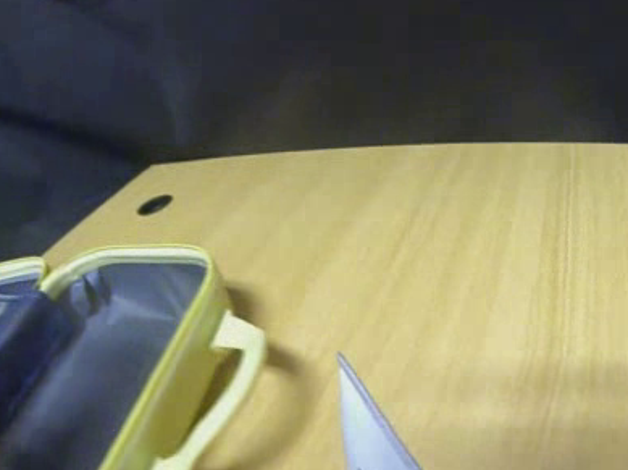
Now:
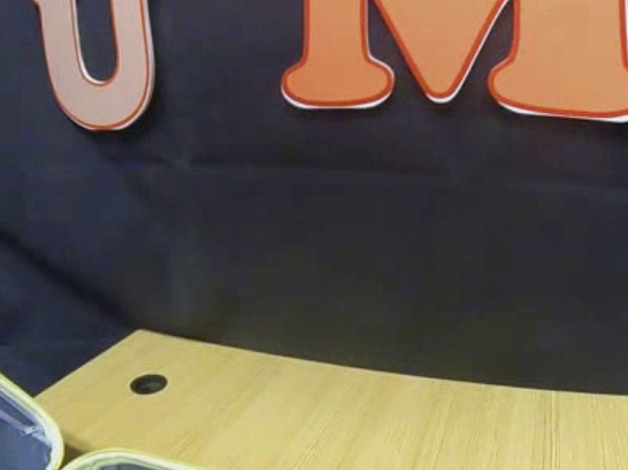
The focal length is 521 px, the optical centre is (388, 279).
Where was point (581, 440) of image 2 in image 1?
[605, 189]
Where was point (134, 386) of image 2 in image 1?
[141, 210]
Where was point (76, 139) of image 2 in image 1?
[48, 5]
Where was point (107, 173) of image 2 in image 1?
[81, 22]
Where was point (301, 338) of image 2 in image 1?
[295, 129]
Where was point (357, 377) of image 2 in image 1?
[358, 158]
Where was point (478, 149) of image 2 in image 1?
out of view
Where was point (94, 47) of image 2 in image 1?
out of view
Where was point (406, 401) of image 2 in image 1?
[406, 170]
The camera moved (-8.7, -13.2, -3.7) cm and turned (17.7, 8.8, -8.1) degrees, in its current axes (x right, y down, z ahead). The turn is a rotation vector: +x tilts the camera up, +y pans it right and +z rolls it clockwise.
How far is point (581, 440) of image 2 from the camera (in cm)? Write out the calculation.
In image 1: (605, 189)
Lens distortion: too large to triangulate
Estimated depth ≈ 54.1 cm
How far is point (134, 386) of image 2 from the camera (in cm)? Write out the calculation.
In image 1: (141, 210)
Lens distortion: too large to triangulate
Estimated depth ≈ 67.2 cm
